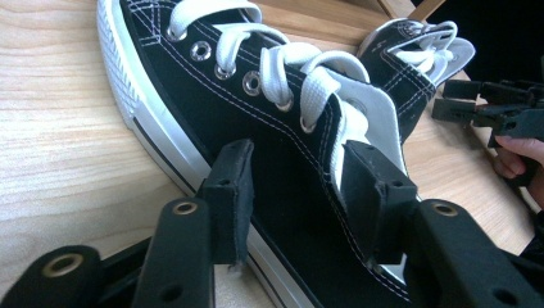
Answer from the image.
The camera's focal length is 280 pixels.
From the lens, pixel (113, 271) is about 0.062 m away.
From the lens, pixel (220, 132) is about 0.118 m away.
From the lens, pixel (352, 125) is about 0.106 m away.
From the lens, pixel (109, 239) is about 0.109 m away.
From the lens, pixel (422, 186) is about 0.242 m away.
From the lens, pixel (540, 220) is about 0.322 m away.
